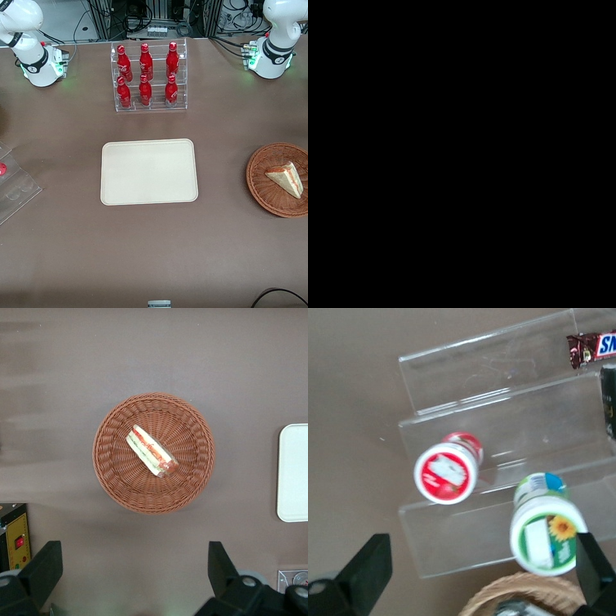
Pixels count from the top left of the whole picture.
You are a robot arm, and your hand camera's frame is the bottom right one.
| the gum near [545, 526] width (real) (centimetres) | 5 |
